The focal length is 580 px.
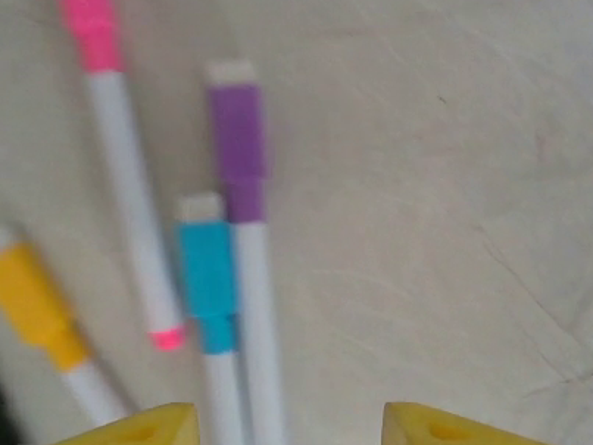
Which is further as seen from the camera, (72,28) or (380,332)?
(380,332)

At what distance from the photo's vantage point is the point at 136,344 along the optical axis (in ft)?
0.52

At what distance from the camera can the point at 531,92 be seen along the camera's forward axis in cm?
16.2

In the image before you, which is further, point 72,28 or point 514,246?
point 514,246

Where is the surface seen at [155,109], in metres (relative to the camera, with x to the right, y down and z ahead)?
(-0.037, -0.030, 0.152)

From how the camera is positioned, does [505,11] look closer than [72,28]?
No

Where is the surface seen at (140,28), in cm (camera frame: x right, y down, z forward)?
(-4.1, -5.1, 14.9)

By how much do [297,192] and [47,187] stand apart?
0.07 m

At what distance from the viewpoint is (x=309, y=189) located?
0.16 metres

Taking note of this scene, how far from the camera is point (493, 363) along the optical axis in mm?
169

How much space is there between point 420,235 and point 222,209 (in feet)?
0.18

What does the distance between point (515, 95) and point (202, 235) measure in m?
0.09

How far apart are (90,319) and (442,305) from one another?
0.321ft

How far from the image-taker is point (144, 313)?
0.497 ft

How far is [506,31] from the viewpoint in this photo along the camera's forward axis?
15.9 cm

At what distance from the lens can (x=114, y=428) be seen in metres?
0.08

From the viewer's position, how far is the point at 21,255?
0.475 feet

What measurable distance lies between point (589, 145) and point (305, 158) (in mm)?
81

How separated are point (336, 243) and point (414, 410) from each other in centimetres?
7.8

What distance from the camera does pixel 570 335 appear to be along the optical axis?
0.559ft

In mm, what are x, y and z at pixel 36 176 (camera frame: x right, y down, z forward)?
(-69, -12, 150)
